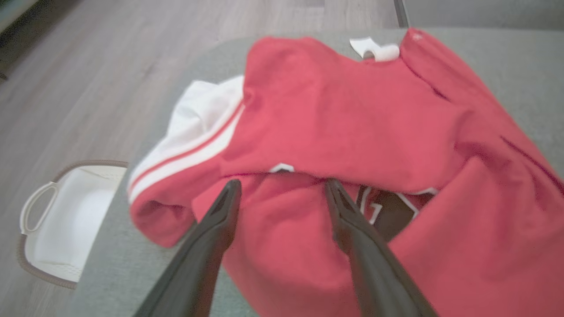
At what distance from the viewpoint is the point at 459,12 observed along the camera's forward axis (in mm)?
392

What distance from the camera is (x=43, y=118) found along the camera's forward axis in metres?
0.769

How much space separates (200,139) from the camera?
137 millimetres

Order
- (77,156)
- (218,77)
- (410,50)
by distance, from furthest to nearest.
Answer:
(77,156), (218,77), (410,50)

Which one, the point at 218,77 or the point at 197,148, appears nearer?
the point at 197,148

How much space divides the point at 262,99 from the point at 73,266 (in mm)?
555

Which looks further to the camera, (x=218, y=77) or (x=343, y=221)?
(x=218, y=77)

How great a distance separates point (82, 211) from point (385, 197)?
2.113 ft

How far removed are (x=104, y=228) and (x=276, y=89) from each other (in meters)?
0.174

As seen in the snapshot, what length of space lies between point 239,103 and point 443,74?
15.2cm

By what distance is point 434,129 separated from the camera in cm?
12.9

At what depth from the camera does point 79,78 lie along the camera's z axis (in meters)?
0.847

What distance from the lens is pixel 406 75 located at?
0.534 feet

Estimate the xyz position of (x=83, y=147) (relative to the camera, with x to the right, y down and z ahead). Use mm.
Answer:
(-659, -69, 689)

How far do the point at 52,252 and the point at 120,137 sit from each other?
0.395m

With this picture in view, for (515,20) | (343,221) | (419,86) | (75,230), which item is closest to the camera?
(343,221)

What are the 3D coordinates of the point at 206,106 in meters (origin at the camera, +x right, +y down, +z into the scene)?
(-0.052, -0.043, 0.147)

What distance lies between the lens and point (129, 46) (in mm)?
902

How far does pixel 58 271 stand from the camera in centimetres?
38.2

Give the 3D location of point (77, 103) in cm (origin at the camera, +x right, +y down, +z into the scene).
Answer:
(-78.0, -24.7, 78.4)

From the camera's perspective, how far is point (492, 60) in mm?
179

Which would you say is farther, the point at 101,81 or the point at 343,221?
the point at 101,81

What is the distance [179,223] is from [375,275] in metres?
0.122
